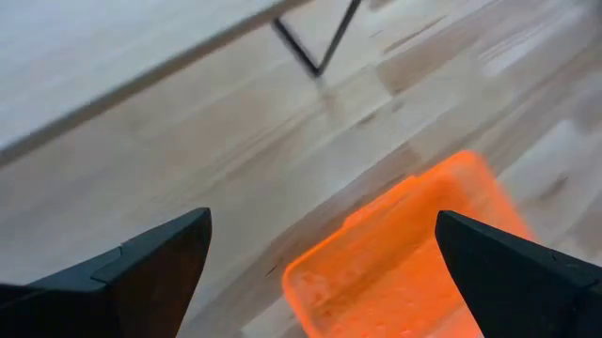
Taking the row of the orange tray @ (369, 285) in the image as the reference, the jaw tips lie above it.
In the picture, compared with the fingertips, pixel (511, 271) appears lower.
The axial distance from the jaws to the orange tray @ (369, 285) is 126mm.
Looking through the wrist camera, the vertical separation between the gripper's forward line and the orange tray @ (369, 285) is 134mm down.
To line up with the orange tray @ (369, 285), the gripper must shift right.
